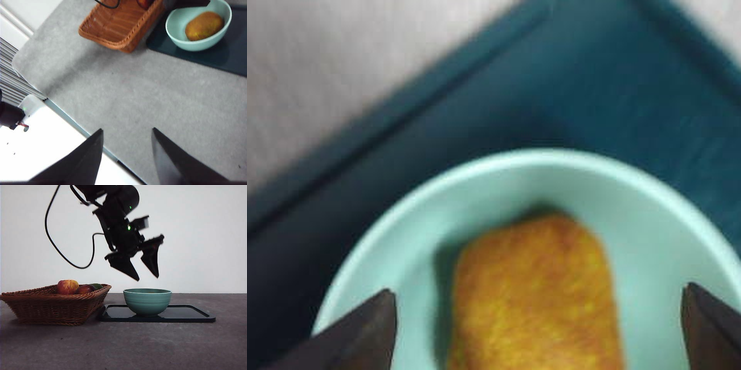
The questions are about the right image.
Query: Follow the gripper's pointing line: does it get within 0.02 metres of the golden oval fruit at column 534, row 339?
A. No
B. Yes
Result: A
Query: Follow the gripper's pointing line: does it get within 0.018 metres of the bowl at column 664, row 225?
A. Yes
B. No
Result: B
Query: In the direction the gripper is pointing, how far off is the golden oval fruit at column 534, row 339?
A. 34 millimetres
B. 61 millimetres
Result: A
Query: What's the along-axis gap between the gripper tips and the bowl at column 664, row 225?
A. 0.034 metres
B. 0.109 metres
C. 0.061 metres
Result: C
